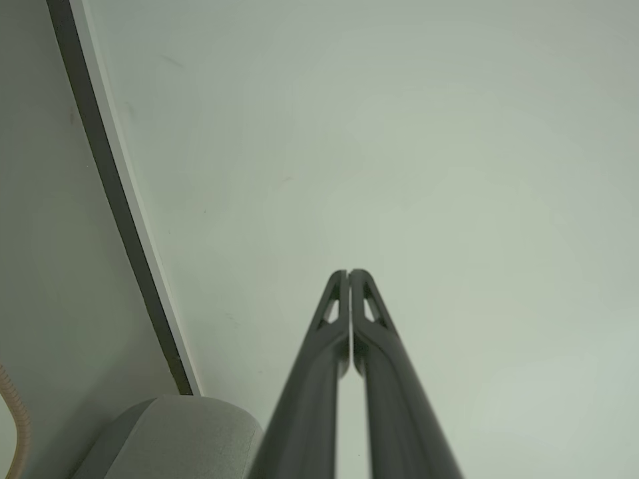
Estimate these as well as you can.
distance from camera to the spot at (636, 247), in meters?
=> 0.631 meters.
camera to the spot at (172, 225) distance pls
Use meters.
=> 0.719 meters.
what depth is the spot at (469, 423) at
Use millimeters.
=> 935 millimeters.
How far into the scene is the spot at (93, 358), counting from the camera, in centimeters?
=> 65.9 centimeters.
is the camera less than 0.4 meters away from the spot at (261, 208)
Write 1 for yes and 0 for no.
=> 0
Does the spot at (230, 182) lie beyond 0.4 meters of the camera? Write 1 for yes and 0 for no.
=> 1
